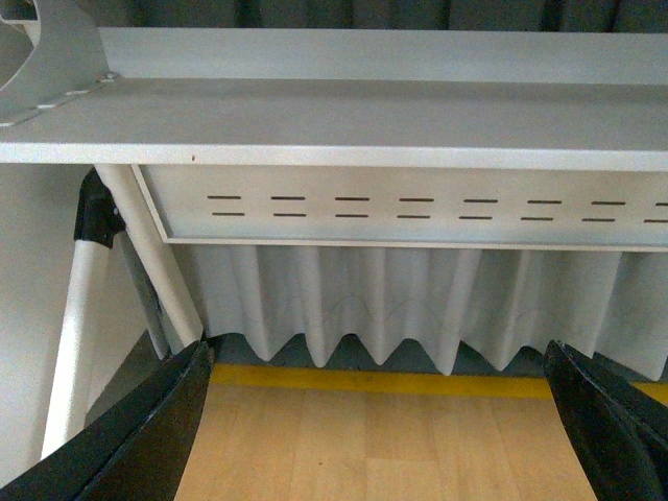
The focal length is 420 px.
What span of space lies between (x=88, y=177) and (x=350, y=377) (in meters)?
0.59

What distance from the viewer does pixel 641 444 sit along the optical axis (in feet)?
0.23

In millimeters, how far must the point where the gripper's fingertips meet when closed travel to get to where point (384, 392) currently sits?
760

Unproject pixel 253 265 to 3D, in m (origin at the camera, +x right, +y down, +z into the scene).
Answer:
(-0.134, 0.015, 0.693)

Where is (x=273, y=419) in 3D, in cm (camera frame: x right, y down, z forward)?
(-10.9, 29.7, 76.1)

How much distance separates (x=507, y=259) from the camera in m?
0.69

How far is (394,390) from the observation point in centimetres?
82.0

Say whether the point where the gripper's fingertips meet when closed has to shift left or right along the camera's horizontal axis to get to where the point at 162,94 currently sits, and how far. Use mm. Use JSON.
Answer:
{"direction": "left", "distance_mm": 203}

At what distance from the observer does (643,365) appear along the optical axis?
0.63m

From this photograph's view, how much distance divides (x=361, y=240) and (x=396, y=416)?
1.203 ft

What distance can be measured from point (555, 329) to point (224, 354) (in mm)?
633

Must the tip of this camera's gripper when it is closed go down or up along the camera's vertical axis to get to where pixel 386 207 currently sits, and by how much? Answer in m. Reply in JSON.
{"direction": "up", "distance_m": 0.088}

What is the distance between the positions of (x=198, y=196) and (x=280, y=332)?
0.34 metres

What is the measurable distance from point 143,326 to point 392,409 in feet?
1.55

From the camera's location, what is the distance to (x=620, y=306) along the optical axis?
27.96 inches

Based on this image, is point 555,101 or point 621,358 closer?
point 555,101

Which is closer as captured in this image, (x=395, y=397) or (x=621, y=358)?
(x=621, y=358)

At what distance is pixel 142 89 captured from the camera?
48.7cm

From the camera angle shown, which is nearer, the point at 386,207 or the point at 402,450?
the point at 386,207

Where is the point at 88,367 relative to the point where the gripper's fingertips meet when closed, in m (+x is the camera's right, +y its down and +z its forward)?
(-0.283, 0.103, 0.360)

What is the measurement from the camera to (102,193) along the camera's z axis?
20.25 inches

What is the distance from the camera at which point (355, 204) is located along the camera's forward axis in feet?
1.85

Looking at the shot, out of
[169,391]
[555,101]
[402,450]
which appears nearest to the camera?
[169,391]

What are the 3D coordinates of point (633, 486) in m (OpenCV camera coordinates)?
(0.053, 0.041, 0.074)

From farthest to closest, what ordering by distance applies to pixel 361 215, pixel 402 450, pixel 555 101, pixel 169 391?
pixel 402 450, pixel 361 215, pixel 555 101, pixel 169 391

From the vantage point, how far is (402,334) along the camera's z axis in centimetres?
72.8

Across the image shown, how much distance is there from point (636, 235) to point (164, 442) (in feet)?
2.33
